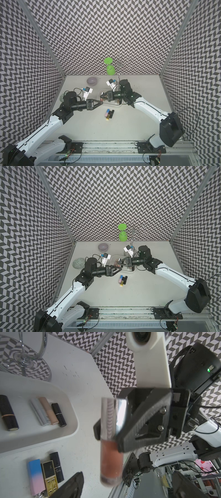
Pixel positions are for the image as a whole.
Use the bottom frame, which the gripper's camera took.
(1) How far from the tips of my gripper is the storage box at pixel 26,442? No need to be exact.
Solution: 29 cm
